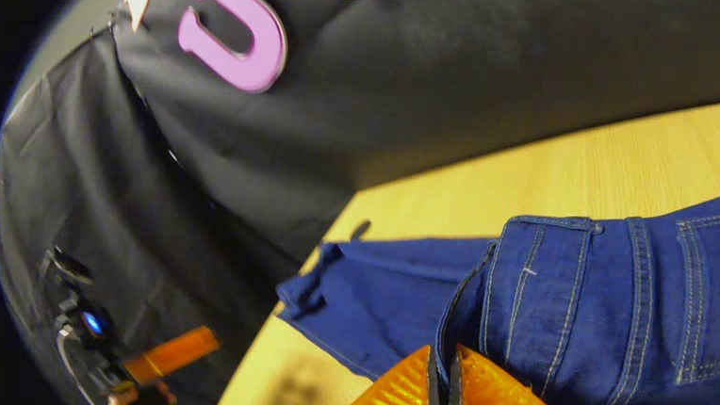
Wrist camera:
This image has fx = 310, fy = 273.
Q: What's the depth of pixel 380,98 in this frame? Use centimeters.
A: 48.8cm
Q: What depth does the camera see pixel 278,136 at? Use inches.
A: 26.6in
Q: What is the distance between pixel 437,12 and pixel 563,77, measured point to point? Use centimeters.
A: 20.0cm
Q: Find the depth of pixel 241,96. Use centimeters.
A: 63.0cm
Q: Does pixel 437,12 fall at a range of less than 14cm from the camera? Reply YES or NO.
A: NO
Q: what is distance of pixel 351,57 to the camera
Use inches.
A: 17.7in
